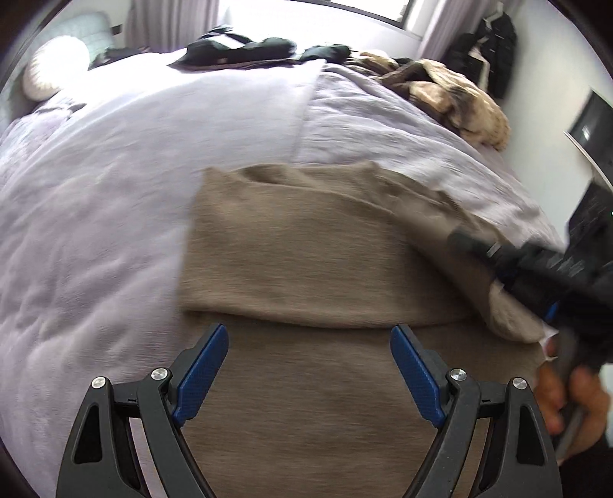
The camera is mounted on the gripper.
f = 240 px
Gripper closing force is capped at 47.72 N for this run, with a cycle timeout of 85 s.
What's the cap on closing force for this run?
47.72 N
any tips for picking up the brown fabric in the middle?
Pinch a raised fold or edge gently and lift slowly so you don't grab the cloth underneath.
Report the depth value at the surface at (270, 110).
334mm
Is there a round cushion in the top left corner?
Yes, a whitish one
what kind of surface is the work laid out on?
A bed with a pale bedspread
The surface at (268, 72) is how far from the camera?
442mm
